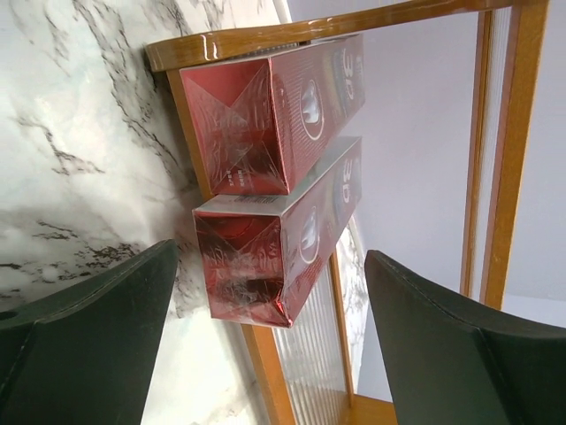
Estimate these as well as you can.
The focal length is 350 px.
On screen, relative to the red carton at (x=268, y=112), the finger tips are lower.
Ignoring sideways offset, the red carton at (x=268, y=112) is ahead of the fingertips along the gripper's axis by 3.6 cm.
